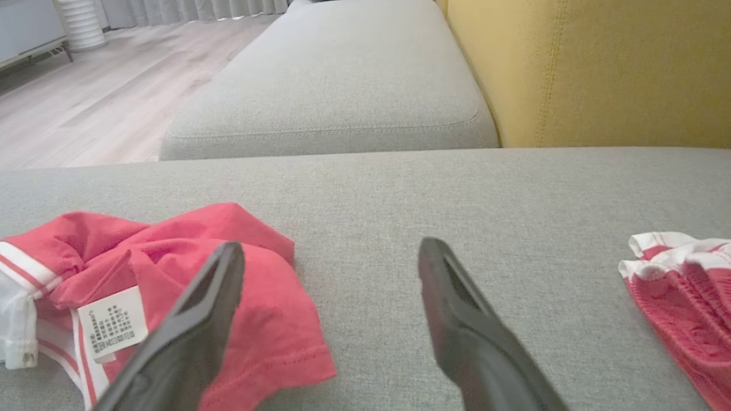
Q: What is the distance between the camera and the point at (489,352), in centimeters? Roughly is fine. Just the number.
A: 8
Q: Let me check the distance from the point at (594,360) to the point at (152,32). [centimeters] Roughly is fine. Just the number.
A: 403
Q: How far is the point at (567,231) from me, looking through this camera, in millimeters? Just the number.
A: 349
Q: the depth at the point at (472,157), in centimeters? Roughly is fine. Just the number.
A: 48
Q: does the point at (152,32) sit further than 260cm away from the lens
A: Yes.
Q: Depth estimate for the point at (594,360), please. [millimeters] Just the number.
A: 253
